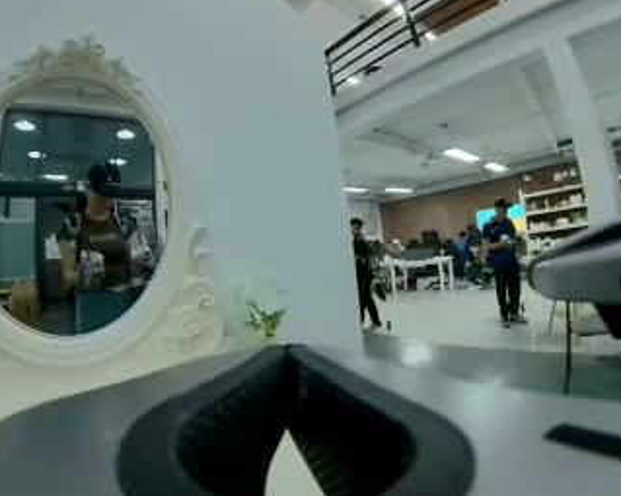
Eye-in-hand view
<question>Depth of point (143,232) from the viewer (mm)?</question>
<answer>It's 610 millimeters away.</answer>
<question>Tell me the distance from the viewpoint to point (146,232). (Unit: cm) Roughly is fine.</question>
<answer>62 centimeters or so.</answer>
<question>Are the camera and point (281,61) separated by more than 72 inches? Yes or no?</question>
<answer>No</answer>
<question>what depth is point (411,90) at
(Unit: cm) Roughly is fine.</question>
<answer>The depth is 258 centimeters.</answer>
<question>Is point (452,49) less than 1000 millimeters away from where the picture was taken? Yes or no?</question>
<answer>No</answer>
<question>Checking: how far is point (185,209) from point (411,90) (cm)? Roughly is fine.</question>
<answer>I get 275 centimeters.</answer>
